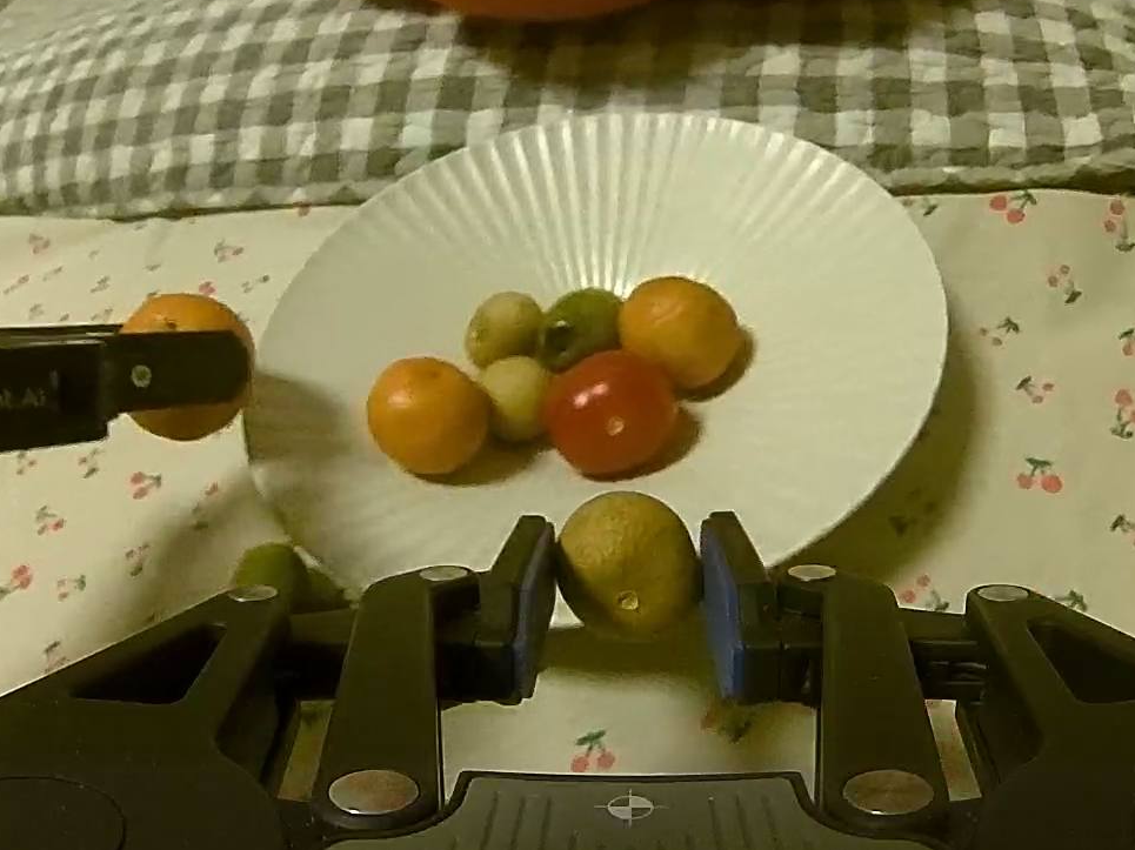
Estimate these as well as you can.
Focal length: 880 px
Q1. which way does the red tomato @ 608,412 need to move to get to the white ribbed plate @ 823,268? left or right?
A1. right

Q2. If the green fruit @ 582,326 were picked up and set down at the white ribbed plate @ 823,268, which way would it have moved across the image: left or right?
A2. right

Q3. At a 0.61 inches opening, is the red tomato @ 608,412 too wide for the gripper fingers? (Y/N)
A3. Y

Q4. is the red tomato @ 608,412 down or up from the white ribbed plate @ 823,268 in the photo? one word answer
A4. down

